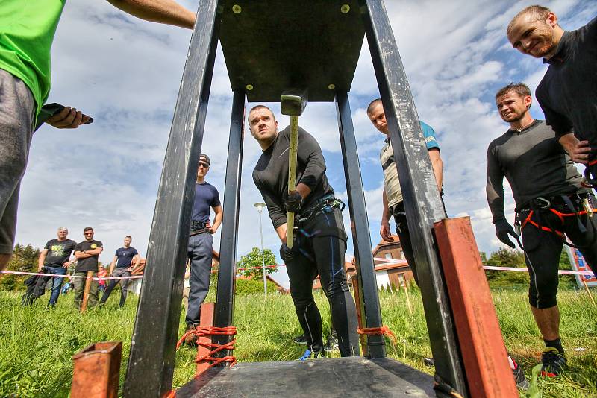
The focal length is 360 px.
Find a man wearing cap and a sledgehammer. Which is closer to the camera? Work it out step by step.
Man wearing cap: pixel (201, 243), depth ≈ 342.1 cm
Sledgehammer: pixel (293, 110), depth ≈ 168.9 cm
Comparison: 168.9 < 342.1
Closer: sledgehammer
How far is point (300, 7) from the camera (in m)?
1.552
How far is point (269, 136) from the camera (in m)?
2.513
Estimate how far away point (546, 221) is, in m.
2.161
